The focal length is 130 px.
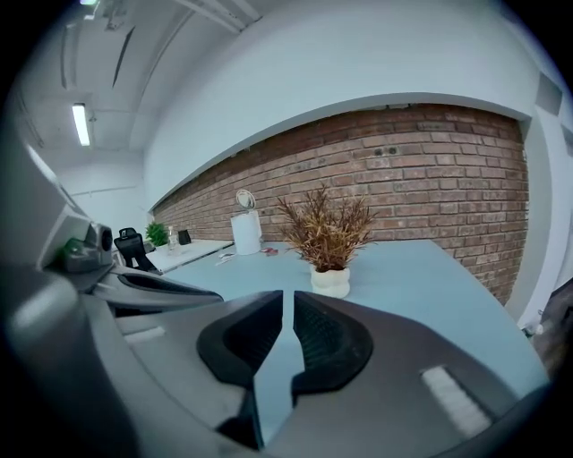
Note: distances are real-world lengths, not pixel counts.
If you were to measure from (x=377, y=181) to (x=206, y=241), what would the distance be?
1481 mm

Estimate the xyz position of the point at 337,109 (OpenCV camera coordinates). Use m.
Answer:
(0.231, -0.542, 0.487)

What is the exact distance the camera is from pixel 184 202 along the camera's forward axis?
1443mm

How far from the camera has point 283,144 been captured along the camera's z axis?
0.727m

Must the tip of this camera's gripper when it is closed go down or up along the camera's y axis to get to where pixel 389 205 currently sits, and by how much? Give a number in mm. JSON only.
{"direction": "up", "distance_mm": 154}

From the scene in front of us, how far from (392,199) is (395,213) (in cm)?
6.9

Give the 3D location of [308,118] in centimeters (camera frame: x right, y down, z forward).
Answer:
(10.2, -53.7, 56.2)

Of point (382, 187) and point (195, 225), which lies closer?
point (382, 187)

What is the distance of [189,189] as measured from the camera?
4.373ft

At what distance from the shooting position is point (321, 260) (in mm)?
268

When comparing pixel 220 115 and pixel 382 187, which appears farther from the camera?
pixel 220 115

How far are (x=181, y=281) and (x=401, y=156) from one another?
1112mm

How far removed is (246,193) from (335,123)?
1.982 feet

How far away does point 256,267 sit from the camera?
53.5cm

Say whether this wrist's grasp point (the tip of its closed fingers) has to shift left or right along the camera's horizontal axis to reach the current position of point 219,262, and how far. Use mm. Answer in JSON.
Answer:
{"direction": "left", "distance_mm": 337}

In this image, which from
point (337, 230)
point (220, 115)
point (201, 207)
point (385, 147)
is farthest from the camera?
point (201, 207)

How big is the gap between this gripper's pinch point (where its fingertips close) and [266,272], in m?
0.405

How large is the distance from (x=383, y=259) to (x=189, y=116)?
1877 mm

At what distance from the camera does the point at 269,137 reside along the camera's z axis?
2.477 feet

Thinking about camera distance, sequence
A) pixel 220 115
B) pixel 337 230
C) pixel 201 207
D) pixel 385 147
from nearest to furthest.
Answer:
1. pixel 337 230
2. pixel 385 147
3. pixel 220 115
4. pixel 201 207

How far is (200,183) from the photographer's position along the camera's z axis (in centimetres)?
118.9

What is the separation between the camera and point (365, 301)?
260 mm

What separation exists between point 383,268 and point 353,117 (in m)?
0.699

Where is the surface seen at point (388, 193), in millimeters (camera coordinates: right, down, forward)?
(470, -155, 540)

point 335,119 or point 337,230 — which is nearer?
point 337,230

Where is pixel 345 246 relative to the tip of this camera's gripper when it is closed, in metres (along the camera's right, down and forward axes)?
(0.115, -0.016, 0.135)

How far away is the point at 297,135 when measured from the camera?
0.677 m
